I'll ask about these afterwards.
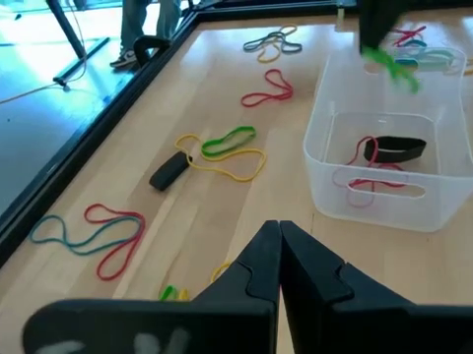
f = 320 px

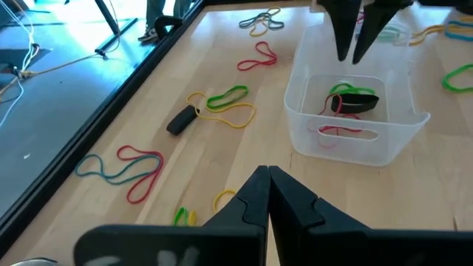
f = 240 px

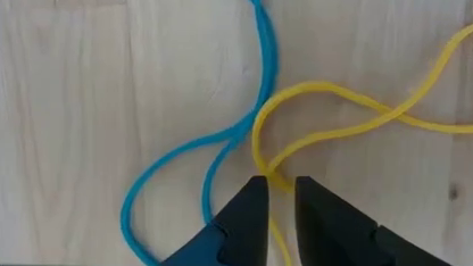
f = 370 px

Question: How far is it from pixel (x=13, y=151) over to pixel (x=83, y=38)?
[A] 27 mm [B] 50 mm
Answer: [B]

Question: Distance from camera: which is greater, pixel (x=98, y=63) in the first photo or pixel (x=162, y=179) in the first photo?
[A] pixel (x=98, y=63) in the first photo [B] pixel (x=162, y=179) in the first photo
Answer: [A]

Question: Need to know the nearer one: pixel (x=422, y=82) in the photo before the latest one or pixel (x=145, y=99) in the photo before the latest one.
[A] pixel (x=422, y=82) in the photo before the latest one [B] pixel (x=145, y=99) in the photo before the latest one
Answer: [A]

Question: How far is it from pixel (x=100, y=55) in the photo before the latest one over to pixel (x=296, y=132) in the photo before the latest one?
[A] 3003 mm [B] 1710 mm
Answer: [A]

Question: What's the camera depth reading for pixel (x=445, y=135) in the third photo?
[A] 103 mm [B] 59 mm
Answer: [A]

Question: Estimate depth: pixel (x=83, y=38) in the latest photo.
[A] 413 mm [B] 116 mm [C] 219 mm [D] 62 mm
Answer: [B]

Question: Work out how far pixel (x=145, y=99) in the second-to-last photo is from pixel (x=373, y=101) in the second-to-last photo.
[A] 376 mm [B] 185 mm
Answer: [A]

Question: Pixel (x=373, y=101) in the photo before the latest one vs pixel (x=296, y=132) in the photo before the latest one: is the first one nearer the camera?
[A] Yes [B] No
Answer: [B]

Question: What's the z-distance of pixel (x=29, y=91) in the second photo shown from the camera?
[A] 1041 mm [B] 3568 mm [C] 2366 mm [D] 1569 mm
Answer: [C]

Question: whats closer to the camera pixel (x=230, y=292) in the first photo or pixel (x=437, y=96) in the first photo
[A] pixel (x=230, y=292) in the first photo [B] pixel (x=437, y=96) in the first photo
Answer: [A]

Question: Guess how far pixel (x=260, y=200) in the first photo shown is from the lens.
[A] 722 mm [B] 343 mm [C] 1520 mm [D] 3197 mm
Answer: [B]

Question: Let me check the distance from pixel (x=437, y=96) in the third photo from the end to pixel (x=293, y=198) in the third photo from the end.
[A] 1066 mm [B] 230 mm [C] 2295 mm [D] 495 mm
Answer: [B]

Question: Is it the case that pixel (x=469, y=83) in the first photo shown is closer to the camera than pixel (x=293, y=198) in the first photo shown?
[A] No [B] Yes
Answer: [A]

